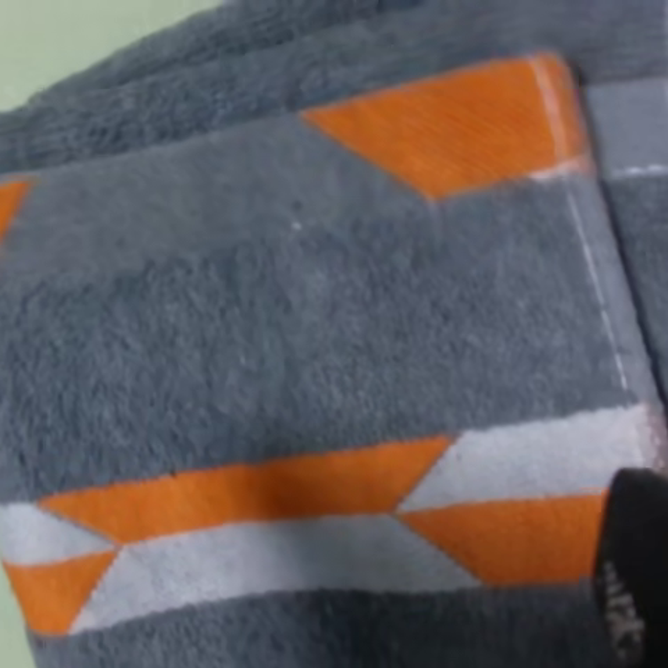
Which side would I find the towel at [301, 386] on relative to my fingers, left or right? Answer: The towel at [301, 386]? right.
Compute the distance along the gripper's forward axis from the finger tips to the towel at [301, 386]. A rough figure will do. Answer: 6 cm in the pointing direction.
